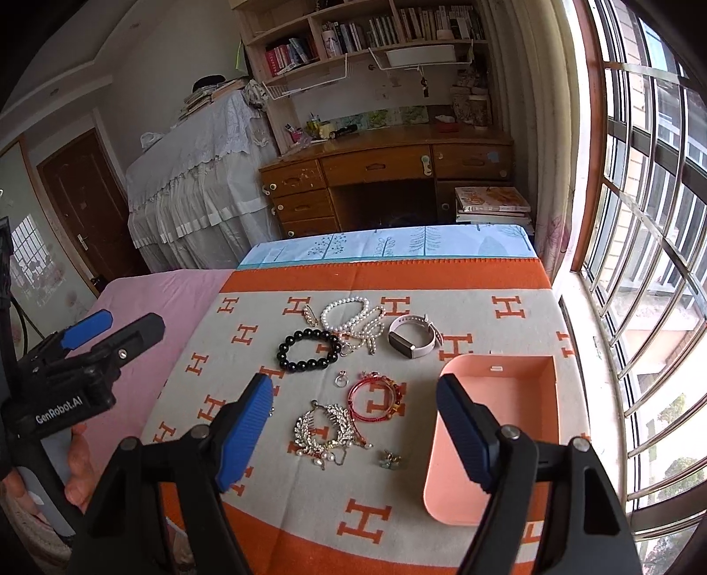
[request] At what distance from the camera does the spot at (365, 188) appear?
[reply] approx. 142.5cm
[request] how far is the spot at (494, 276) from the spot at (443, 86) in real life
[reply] approx. 134.7cm
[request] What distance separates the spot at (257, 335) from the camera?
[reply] approx. 44.4cm
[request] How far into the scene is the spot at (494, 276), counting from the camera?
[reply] approx. 40.7cm
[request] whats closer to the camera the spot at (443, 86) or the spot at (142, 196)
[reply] the spot at (443, 86)
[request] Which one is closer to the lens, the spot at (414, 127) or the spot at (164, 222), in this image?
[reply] the spot at (414, 127)
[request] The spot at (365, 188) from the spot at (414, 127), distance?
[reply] approx. 45.2cm
